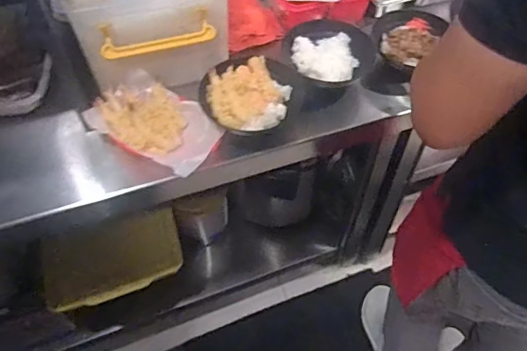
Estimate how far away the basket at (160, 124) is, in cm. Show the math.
Edges: (104, 95), (210, 154)
Physical size: about 21.5 cm
Apparent size = sqrt((210 - 104)^2 + (154 - 95)^2) = 121 px
Focal length: about 470 px
Depth = focal length * physical size / apparent size = 470 * 21.5 / 121 = 83.5 cm
